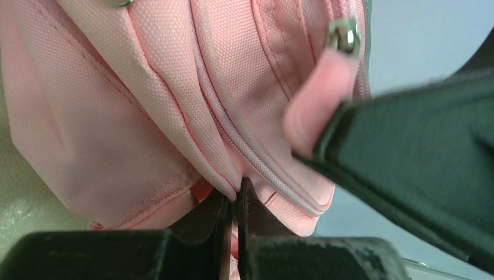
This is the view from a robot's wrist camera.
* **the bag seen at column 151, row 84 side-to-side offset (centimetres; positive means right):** -2.9
